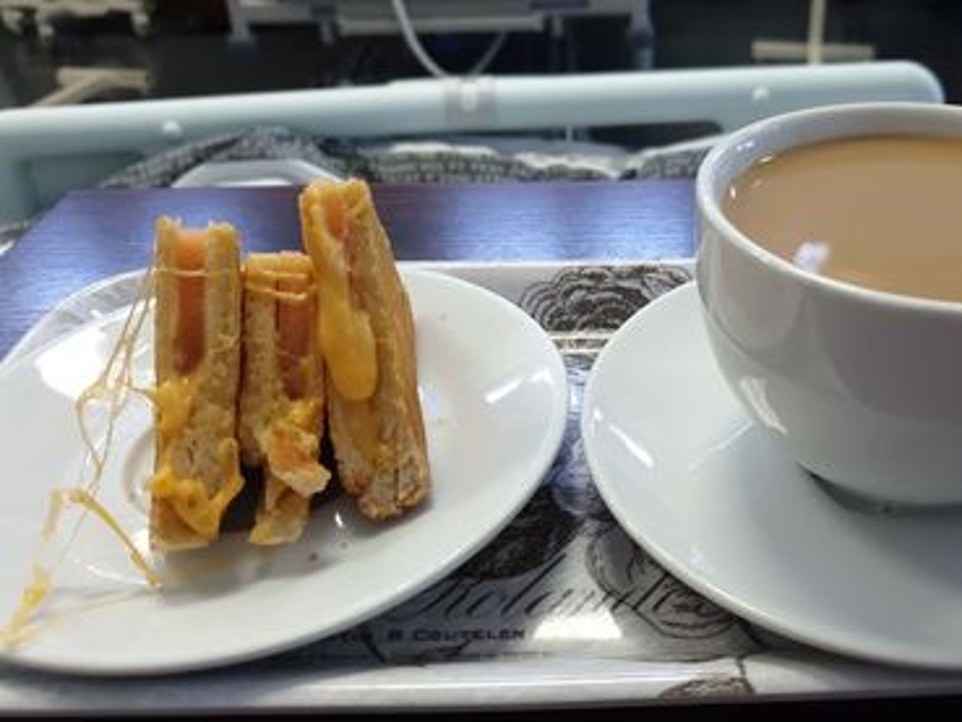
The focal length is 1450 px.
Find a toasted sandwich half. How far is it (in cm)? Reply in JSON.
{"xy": [366, 350], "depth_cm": 35.2}
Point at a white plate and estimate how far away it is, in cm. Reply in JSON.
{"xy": [861, 556], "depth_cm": 33.3}
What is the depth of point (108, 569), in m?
0.335
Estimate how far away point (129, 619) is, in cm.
31.8
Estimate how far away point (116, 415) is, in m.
0.383
